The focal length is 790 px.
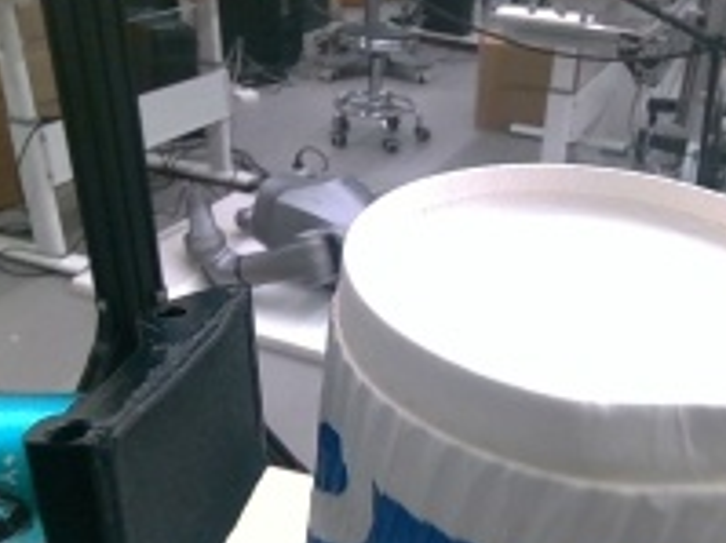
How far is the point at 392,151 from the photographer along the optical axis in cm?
313.6

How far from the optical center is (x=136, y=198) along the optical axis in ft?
4.274

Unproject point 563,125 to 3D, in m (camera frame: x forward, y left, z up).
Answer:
(2.532, -0.652, 0.472)

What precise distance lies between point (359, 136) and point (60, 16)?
214.5 cm

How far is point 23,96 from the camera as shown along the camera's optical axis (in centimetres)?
201.7

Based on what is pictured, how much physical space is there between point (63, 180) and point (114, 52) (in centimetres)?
106.1

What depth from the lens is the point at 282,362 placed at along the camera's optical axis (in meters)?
1.809

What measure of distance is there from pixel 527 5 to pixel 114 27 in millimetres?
666

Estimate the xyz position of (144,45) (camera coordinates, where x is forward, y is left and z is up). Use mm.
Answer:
(2898, 734, 770)

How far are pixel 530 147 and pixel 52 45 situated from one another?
232.5 centimetres

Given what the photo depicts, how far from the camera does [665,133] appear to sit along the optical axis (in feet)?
9.972

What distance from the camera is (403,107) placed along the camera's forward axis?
3385mm

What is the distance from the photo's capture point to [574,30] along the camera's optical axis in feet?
4.312

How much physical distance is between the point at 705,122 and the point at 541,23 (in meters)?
0.455

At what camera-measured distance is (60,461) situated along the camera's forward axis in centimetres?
6.8

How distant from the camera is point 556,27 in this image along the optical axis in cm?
131.5

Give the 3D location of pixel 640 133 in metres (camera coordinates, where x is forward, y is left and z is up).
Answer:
(3.132, -1.126, 0.565)
